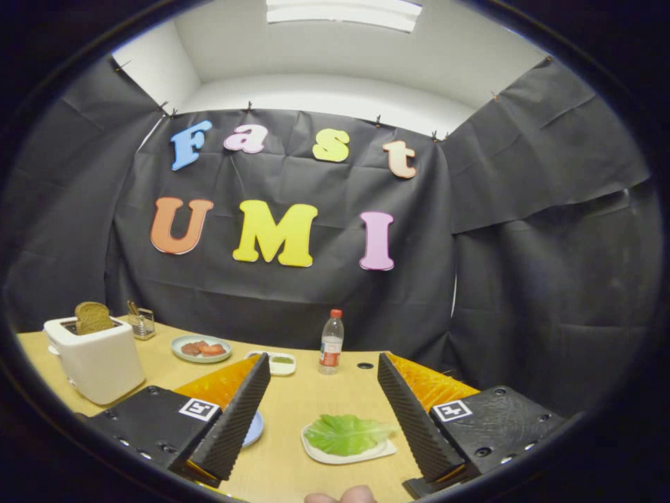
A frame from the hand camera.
(1) More than 100 centimetres between the camera and the bottle at pixel [331, 342]? Write 1 for yes and 0 for no.
Solution: 0
(2) The worktop at pixel [299, 412] is how far from the camera? Reply in plain English.
Solution: Looks like 34.3 centimetres.
(3) dist the bottle at pixel [331, 342] to the spot at pixel [444, 216]? Reply in plain English.
Solution: That's roughly 89.5 centimetres.
(4) Please determine how far apart the worktop at pixel [299, 412] and the spot at pixel [419, 269] are. Reply in plain English.
Solution: Straight line: 86.9 centimetres.
(5) Which is nearest the camera out of the spot at pixel [517, 269] and the spot at pixel [444, 216]? Reply in plain English.
Solution: It looks like the spot at pixel [517, 269] is nearer.
(6) Are the camera and the spot at pixel [500, 224] separated by more than 180 centimetres? Write 1 for yes and 0 for no.
Solution: 0
(7) What's the depth to the spot at pixel [304, 161]? Reply in plain English.
Solution: About 101.9 centimetres.
(8) How far does the spot at pixel [370, 140] lie from the point of view of this shot? Reply in plain English.
Solution: Close to 110.1 centimetres.
